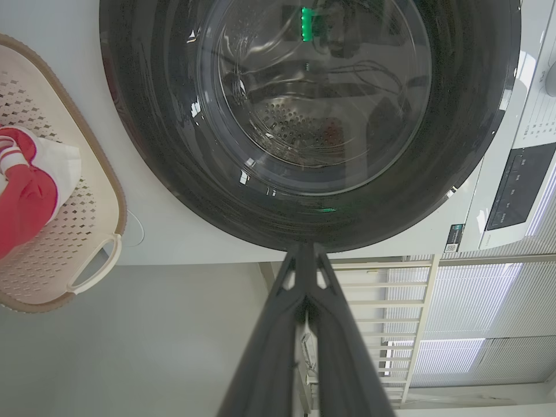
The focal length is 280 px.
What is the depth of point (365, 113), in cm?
40.4
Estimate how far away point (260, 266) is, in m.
1.71
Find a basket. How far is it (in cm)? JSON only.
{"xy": [101, 173], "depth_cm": 43.8}
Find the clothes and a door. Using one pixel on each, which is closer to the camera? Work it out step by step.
Clothes: at (8, 214), depth ~ 27.9 cm
Door: at (465, 116), depth ~ 35.2 cm
Comparison: 27.9 < 35.2
Answer: clothes
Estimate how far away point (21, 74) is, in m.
0.33
